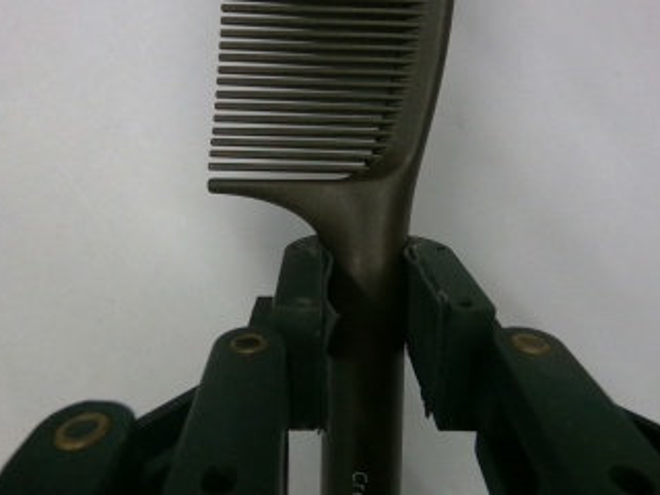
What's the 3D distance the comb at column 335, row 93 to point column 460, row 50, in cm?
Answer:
Straight line: 6.6 cm.
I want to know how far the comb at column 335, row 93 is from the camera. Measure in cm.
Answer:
The camera is 9.9 cm from the comb at column 335, row 93.
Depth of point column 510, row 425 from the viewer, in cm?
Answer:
Around 6.5 cm.
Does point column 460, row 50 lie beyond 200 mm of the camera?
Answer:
No
